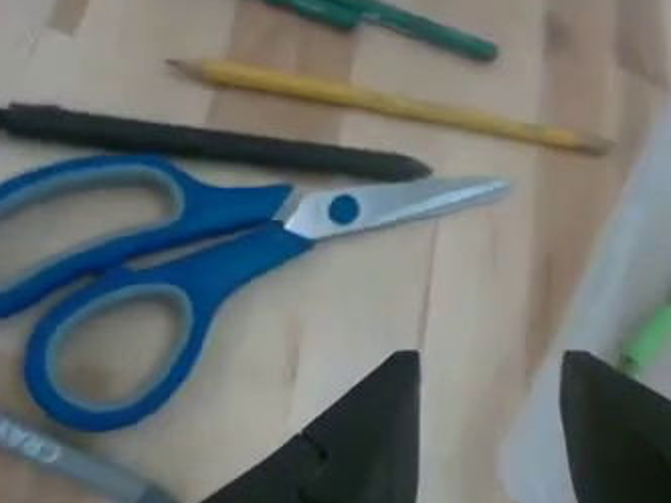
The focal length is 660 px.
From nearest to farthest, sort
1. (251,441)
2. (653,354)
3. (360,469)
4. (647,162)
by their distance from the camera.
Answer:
1. (360,469)
2. (251,441)
3. (653,354)
4. (647,162)

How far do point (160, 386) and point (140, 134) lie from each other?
0.077 metres

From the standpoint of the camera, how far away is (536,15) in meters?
0.301

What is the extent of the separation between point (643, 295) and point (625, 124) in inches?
3.45

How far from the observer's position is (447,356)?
0.768 feet

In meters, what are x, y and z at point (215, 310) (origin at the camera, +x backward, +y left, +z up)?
(-0.203, 0.035, -0.018)

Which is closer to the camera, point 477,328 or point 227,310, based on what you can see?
point 227,310

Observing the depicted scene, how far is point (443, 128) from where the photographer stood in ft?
0.860

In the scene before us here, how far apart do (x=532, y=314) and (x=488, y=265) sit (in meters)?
0.027

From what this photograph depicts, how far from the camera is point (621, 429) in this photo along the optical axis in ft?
0.245

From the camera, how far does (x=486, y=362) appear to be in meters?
0.239

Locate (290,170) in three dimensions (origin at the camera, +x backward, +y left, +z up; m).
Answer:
(-0.232, 0.015, 0.028)

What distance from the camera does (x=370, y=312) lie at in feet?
0.750

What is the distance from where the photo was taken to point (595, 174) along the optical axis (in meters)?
0.285

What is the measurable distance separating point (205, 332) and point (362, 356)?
0.177 feet

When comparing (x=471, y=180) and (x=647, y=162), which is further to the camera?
(x=647, y=162)

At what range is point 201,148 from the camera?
0.218m

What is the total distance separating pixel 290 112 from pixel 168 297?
0.080 m

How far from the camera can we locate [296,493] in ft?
0.202

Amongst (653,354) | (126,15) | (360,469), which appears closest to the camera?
(360,469)

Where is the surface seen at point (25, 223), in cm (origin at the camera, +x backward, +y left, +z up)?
(-19.9, 8.7, 0.8)

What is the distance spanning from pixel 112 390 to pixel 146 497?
3.1cm

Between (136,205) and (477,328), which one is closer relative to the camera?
(136,205)
